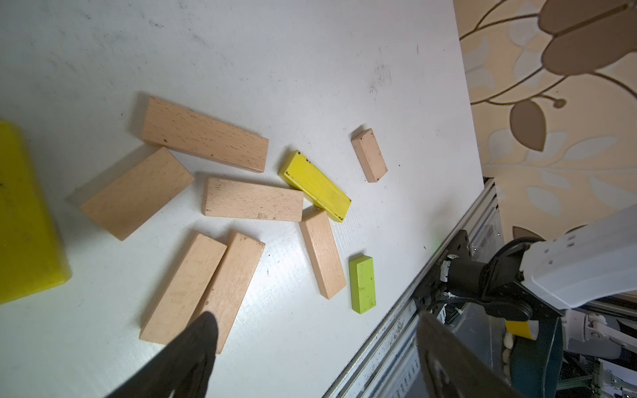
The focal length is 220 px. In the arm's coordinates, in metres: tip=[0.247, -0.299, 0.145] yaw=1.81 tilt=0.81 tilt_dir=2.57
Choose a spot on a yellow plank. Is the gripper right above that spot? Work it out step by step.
Yellow plank: at (317, 185)
Where the gripper would land: (236, 270)
Offset right in the picture ~ 0.080 m
Offset up in the picture ~ 0.070 m
Picture right, in the arm's axes = (cos(yaw), sin(yaw)) = (cos(1.81), sin(1.81)) = (-0.237, 0.972)
Picture up, in the arm's axes = (-sin(yaw), cos(yaw)) = (-0.972, -0.237)
Move = offset right * picture right + offset up * picture up = 0.080 * (-0.237, 0.972) + 0.070 * (-0.972, -0.237) = (-0.087, 0.061) m
Goal = tip + move = (0.247, -0.299) + (-0.087, 0.061) = (0.160, -0.238) m
Distance to move = sqrt((-0.087)**2 + 0.061**2) = 0.106 m
Lined up (within 0.02 m)? 0.106 >= 0.02, so no
